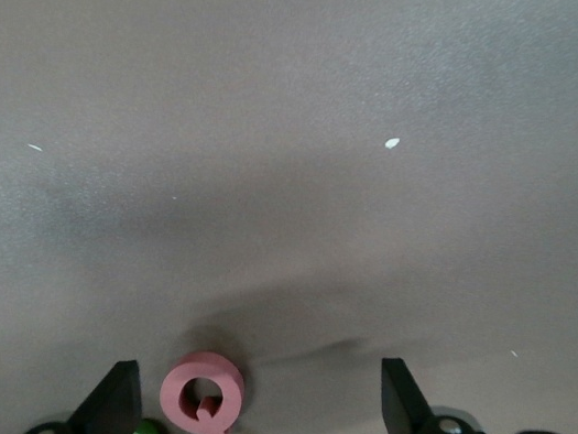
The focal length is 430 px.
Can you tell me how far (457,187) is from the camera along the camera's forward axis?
15.8 cm

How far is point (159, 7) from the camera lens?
15.0cm

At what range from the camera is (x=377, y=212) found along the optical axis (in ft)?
0.528

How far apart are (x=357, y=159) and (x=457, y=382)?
99 millimetres

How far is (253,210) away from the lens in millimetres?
162

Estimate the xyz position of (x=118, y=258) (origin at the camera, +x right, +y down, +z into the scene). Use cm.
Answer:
(-6.7, 1.6, 16.7)

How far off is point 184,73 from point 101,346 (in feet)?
0.374

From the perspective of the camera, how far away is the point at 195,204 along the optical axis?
0.533ft

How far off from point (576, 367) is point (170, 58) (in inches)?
7.77

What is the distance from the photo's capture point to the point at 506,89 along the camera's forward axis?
5.97 inches

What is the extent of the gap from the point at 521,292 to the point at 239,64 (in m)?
0.138

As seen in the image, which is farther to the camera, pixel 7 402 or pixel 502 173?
pixel 7 402

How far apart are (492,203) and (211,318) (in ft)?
0.384

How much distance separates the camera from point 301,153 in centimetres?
15.8

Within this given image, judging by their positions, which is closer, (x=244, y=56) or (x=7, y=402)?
(x=244, y=56)

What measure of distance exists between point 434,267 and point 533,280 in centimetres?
3.9

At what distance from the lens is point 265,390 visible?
6.91 inches

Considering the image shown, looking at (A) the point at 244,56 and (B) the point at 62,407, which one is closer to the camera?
(A) the point at 244,56

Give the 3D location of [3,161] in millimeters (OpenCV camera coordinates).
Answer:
(-109, -21, 162)

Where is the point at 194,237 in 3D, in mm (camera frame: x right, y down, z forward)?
(-37, 8, 165)

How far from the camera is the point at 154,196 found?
0.532ft
